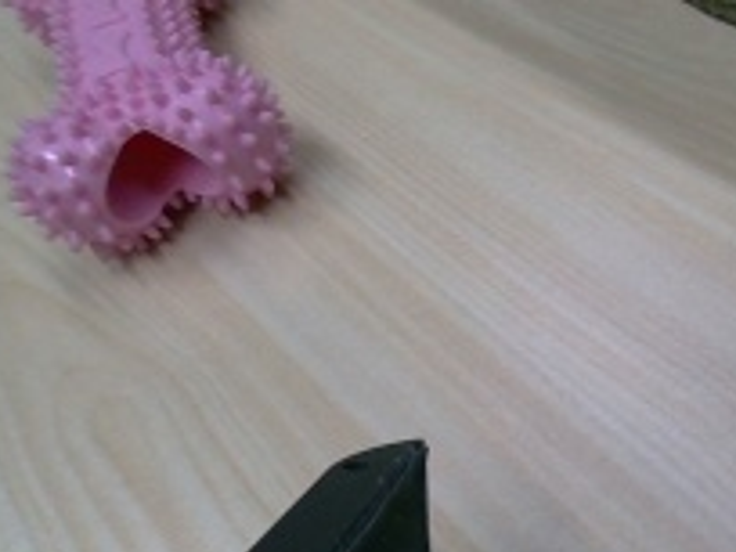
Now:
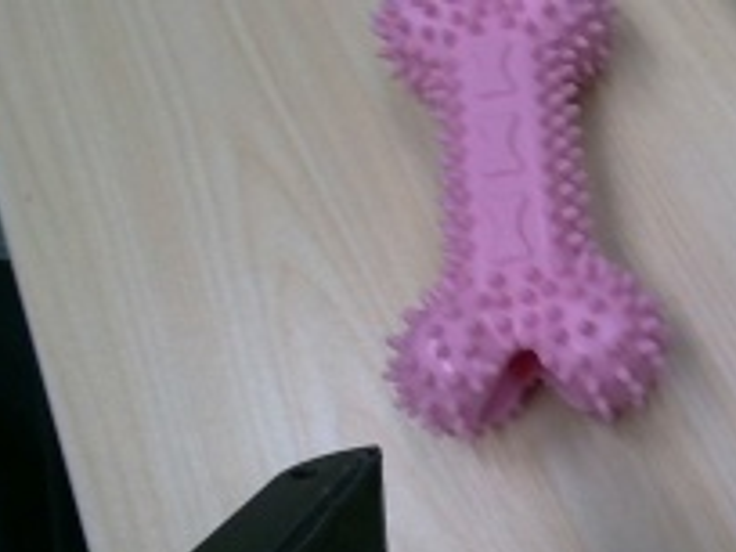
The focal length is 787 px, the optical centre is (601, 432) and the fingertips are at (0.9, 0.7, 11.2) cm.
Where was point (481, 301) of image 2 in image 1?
[89, 101]
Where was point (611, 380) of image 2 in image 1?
[239, 152]
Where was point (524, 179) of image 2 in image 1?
[125, 25]
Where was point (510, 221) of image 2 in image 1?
[113, 47]
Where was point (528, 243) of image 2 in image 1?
[131, 57]
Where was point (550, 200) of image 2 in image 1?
[149, 26]
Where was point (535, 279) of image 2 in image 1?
[140, 76]
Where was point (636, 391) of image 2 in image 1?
[267, 169]
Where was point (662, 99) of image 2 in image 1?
[280, 7]
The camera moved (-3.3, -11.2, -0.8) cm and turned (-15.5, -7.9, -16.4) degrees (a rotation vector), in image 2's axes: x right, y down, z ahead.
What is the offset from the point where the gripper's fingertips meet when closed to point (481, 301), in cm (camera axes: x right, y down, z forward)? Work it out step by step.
Match in image 1: (89, 101)
Lens distortion: small
Corrected for the turn = (89, 101) rotated by (15.5, 7.9, 16.4) degrees = (306, -290)
Disparity in y = -290 - 301 = -591 px
Pixels from centre = -290 - 432 = -722 px
Depth = (focal length * move down - pixels from centre * move ahead) / disparity = (787 * (-11.2) - (-722) * (-0.8)) / (-591) = (-8814.4 - 577.6) / (-591) = -9392 / (-591) = 15.9 cm
Right of the camera = (x - centre x) * depth / focal length = (481 - 601) * 15.9 / 787 = -2.4 cm
Down from the camera = (y - centre y) * depth / focal length = (301 - 432) * 15.9 / 787 = -2.6 cm
From the fingertips = (right, down, depth) - fingertips = (-2.4, -2.6, 15.9) - (0.9, 0.7, 11.2) = (-3.3, -3.3, 4.7) cm
If I closed now, would that point be between the fingertips? no
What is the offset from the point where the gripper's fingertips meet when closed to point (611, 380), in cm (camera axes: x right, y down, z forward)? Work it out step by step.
Match in image 1: (239, 152)
Lens distortion: small
Corrected for the turn = (239, 152) rotated by (15.5, 7.9, 16.4) degrees = (450, -189)
Disparity in y = -189 - 380 = -569 px
Pixels from centre = -189 - 432 = -621 px
Depth = (focal length * move down - pixels from centre * move ahead) / disparity = (787 * (-11.2) - (-621) * (-0.8)) / (-569) = (-8814.4 - 496.8) / (-569) = -9311.2 / (-569) = 16.4 cm
Right of the camera = (x - centre x) * depth / focal length = (611 - 601) * 16.4 / 787 = 0.2 cm
Down from the camera = (y - centre y) * depth / focal length = (380 - 432) * 16.4 / 787 = -1.1 cm
From the fingertips = (right, down, depth) - fingertips = (0.2, -1.1, 16.4) - (0.9, 0.7, 11.2) = (-0.7, -1.8, 5.2) cm
If I closed now, would that point be between the fingertips? no
